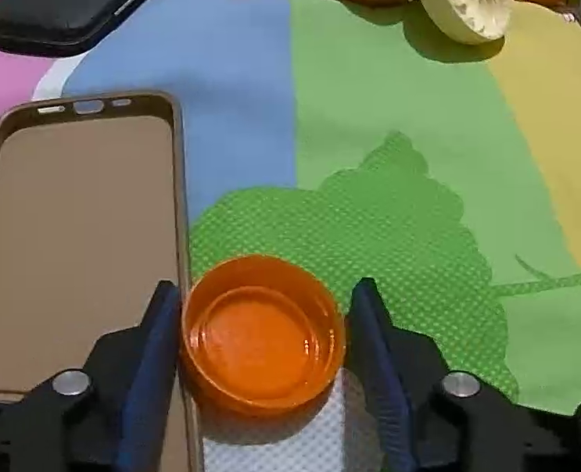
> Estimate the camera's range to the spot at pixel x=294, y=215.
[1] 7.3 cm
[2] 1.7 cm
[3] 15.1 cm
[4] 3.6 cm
[3] 15.1 cm
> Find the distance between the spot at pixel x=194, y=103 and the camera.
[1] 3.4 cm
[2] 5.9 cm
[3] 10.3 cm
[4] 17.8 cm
[4] 17.8 cm
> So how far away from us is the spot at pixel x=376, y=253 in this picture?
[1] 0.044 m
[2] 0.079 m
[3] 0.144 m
[3] 0.144 m
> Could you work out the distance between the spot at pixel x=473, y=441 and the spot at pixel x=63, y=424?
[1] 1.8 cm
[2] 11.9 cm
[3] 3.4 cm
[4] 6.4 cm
[4] 6.4 cm
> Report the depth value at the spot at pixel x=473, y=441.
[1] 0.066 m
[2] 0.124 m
[1] 0.066 m
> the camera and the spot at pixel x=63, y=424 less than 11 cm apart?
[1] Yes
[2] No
[1] Yes
